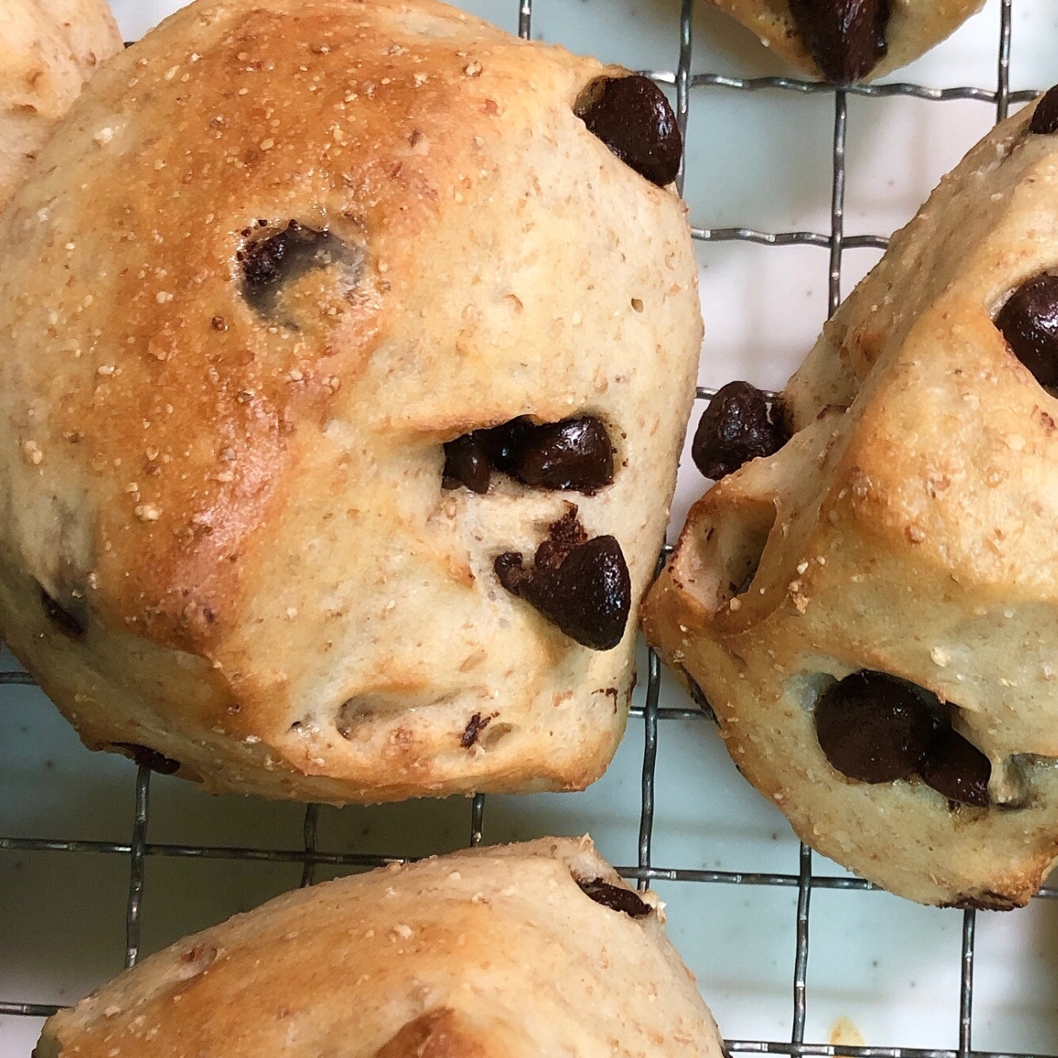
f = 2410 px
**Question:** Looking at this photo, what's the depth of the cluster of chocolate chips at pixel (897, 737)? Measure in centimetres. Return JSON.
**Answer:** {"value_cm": 21.4}

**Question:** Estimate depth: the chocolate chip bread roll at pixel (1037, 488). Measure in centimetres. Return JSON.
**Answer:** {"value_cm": 19.9}

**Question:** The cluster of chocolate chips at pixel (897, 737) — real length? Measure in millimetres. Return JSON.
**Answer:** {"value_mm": 17}

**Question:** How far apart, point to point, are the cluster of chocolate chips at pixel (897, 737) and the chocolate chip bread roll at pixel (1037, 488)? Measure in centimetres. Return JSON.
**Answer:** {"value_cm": 2.7}

